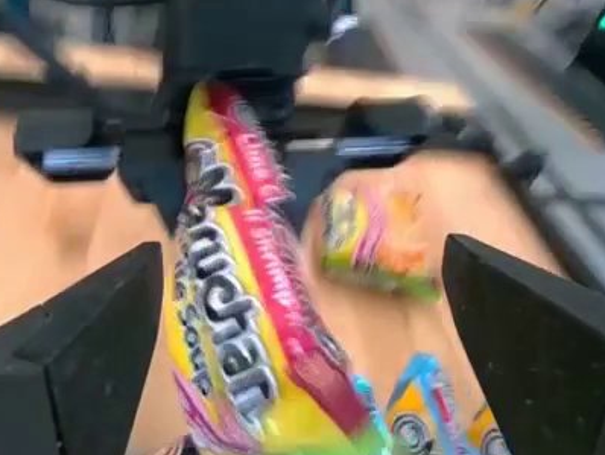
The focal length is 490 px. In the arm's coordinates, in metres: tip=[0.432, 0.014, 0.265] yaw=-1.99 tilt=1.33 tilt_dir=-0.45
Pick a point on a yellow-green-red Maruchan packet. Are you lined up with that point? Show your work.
Yellow-green-red Maruchan packet: pixel (374, 239)
Going straight down, the gripper lands at: (273, 347)
Gap right in the image ~ 0.139 m
Gap up in the image ~ 0.271 m
Image right, in the arm's axes = (cos(yaw), sin(yaw)) = (cos(-1.99), sin(-1.99)) = (-0.407, -0.913)
Image up, in the arm's axes = (-sin(yaw), cos(yaw)) = (0.913, -0.407)
Move = gap right * image right + gap up * image up = 0.139 * (-0.407, -0.913) + 0.271 * (0.913, -0.407) = (0.191, -0.237) m
Target = tip + move = (0.432, 0.014) + (0.191, -0.237) = (0.623, -0.223) m
Length of the move = sqrt(0.191**2 + (-0.237)**2) = 0.304 m
Lined up (within 0.02 m)? 0.304 >= 0.02, so no
